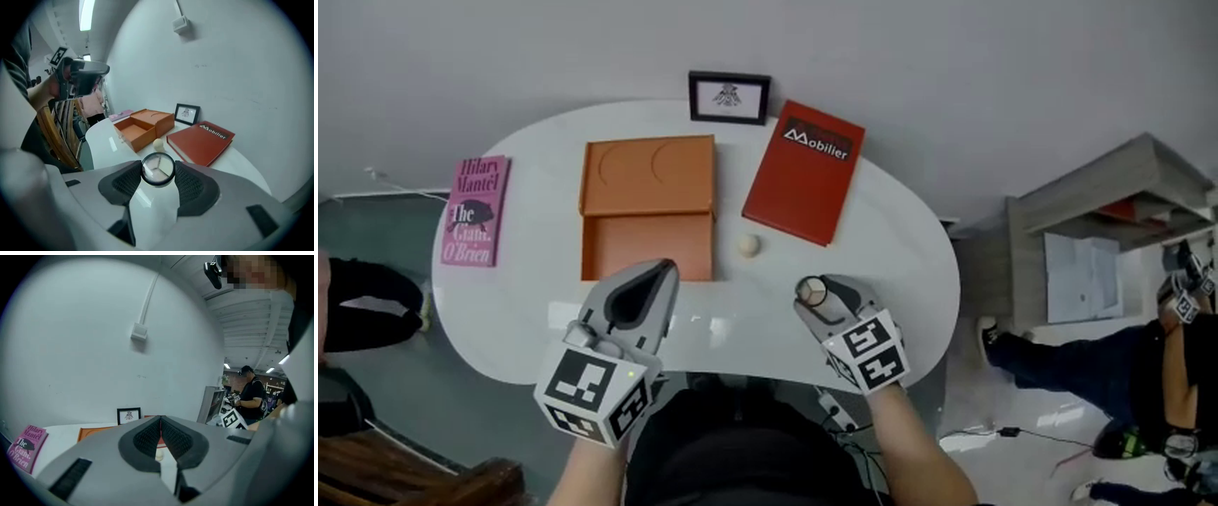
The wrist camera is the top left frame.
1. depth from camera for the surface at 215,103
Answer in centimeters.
30.1 centimeters
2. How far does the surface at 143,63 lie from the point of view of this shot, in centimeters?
58.0 centimeters
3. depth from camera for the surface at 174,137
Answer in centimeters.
27.8 centimeters
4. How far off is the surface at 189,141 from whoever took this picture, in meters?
0.244 meters
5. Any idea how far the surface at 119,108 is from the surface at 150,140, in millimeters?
1869 millimeters
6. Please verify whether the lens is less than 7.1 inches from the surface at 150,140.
no
